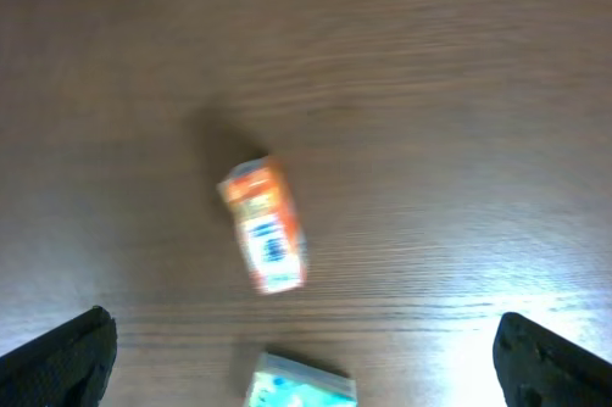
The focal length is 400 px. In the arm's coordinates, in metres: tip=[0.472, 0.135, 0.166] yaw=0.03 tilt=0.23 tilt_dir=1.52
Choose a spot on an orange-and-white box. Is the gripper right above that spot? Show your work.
Orange-and-white box: pixel (254, 189)
Going straight down, the gripper lands at: (300, 186)
Error right in the picture ≈ -0.026 m
Error up in the picture ≈ 0.009 m
Picture right, in the arm's axes = (cos(yaw), sin(yaw)) = (cos(0.03), sin(0.03)) = (1.000, 0.030)
Picture up, in the arm's axes = (-sin(yaw), cos(yaw)) = (-0.030, 1.000)
Move = error right × picture right + error up × picture up = -0.026 × (1.000, 0.030) + 0.009 × (-0.030, 1.000) = (-0.026, 0.008) m
New position = tip + move = (0.472, 0.135) + (-0.026, 0.008) = (0.446, 0.143) m
Distance to move = √((-0.026)² + 0.008²) = 0.027 m
Lined up (within 0.02 m)? 0.027 ≥ 0.02, so no
